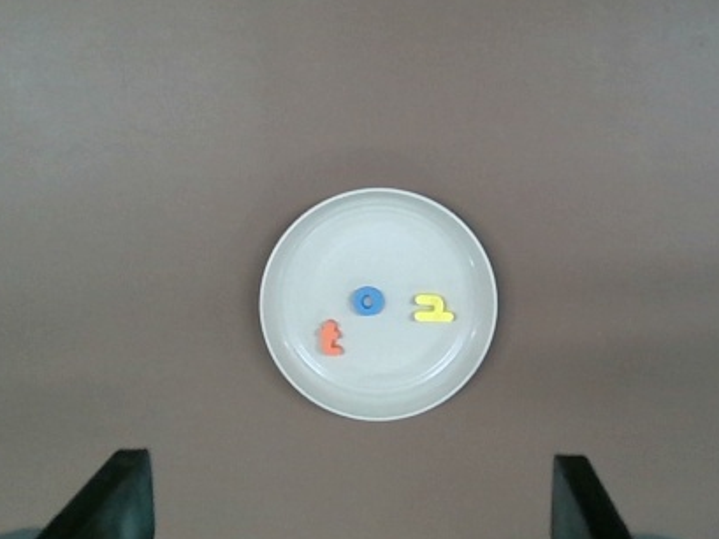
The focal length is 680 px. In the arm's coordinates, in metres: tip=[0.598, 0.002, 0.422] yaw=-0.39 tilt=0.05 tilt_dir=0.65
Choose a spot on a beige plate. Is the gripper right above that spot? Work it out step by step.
Beige plate: pixel (380, 246)
Going straight down, the gripper lands at: (374, 255)
Gap right in the image ≈ 0.005 m
Gap up in the image ≈ 0.008 m
Image right, in the arm's axes = (cos(yaw), sin(yaw)) = (cos(-0.39), sin(-0.39)) = (0.925, -0.380)
Image up, in the arm's axes = (-sin(yaw), cos(yaw)) = (0.380, 0.925)
Move = gap right × image right + gap up × image up = 0.005 × (0.925, -0.380) + 0.008 × (0.380, 0.925) = (0.008, 0.006) m
Target = tip + move = (0.598, 0.002) + (0.008, 0.006) = (0.606, 0.008) m
Length of the move = √(0.008² + 0.006²) = 0.010 m
Lined up (within 0.02 m)? 0.010 < 0.02, so yes
